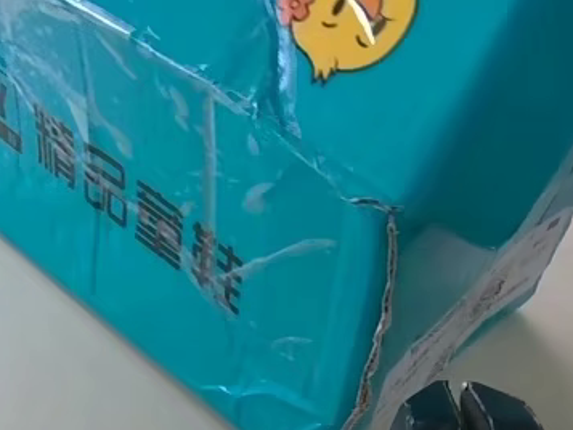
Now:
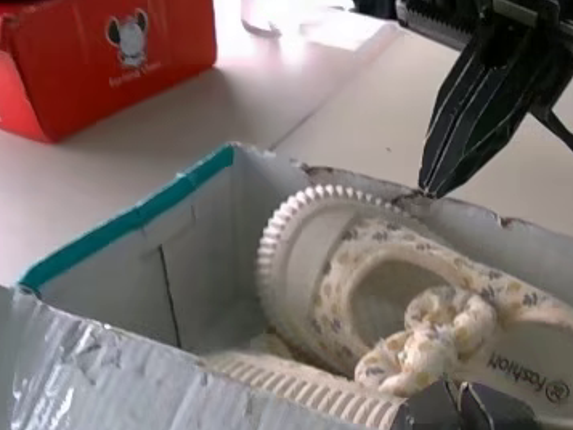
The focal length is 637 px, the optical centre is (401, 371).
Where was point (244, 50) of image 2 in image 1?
out of view
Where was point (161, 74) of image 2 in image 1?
out of view
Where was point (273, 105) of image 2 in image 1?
out of view
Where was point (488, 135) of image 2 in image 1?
out of view
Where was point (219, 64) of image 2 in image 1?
out of view
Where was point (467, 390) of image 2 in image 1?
on the gripper
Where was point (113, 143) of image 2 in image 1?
out of view
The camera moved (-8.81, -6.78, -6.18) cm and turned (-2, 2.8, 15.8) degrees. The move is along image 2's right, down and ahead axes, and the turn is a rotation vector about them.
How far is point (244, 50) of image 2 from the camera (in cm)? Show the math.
Match in image 1: out of view, so can't triangulate
Depth by eye ≈ 59.3 cm
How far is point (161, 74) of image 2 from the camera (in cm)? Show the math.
Match in image 1: out of view, so can't triangulate
Depth by eye ≈ 50.6 cm
